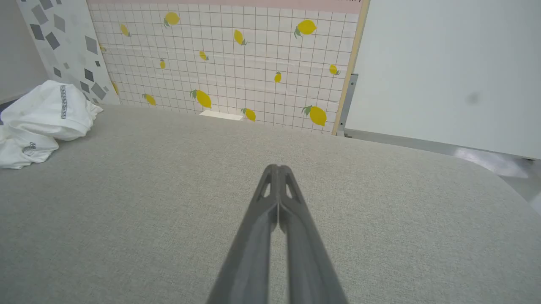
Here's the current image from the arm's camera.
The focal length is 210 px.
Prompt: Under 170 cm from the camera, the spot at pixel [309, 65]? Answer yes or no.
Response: yes

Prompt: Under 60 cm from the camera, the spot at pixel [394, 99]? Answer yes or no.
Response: no

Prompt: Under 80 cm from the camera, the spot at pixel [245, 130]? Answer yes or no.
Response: yes

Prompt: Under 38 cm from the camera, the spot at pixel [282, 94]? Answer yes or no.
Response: no

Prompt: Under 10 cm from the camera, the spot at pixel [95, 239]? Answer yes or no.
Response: no

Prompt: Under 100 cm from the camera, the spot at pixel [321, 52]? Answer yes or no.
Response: yes

